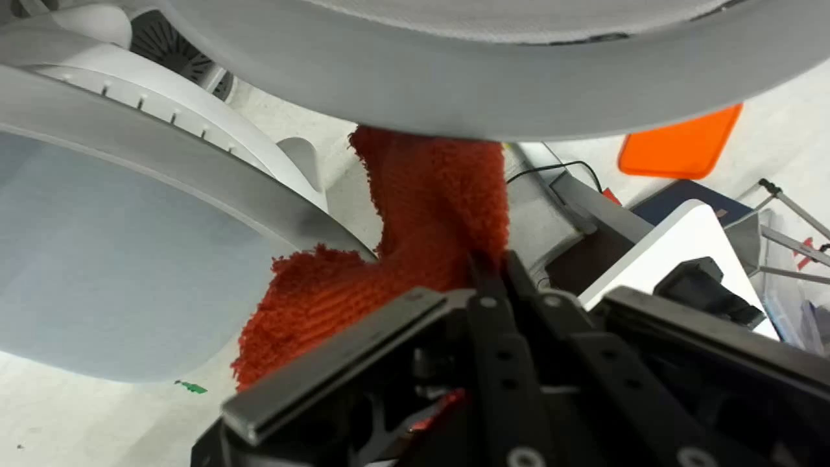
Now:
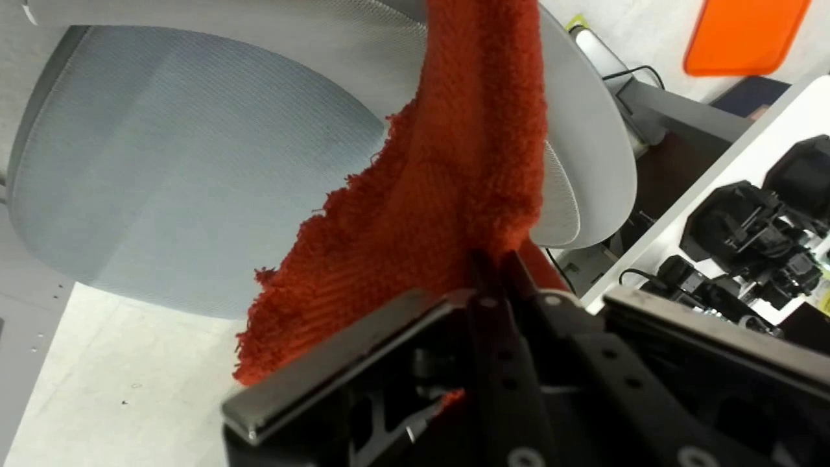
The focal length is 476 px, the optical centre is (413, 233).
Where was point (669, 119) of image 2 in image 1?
[593, 215]
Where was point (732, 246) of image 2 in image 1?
hidden
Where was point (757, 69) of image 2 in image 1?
[688, 173]
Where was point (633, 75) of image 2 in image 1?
[566, 169]
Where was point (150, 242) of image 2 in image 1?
[30, 299]
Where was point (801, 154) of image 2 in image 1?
[687, 273]
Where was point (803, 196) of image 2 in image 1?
hidden
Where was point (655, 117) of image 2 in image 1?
[585, 211]
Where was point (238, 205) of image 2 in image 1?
[129, 270]
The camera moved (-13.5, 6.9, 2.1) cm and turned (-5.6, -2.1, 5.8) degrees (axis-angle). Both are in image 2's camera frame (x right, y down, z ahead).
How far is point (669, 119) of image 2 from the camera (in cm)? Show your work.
Match in image 1: (593, 215)
Lens distortion: small
Without the rotation = (593, 215) rotated by (5.6, 2.1, -5.8) degrees = (610, 148)
Shift in x = 610 - 669 = -59 px
Pixels from centre = 610 - 413 = 197 px
Depth = (focal length * move right - pixels from centre * move ahead) / shift = (476 * (-13.5) - 197 * 2.1) / (-59) = (-6426 - 413.7) / (-59) = -6839.7 / (-59) = 115.9 cm
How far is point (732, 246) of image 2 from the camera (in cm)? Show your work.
Match in image 1: hidden, so can't triangulate
Estimated depth ≈ 70.2 cm
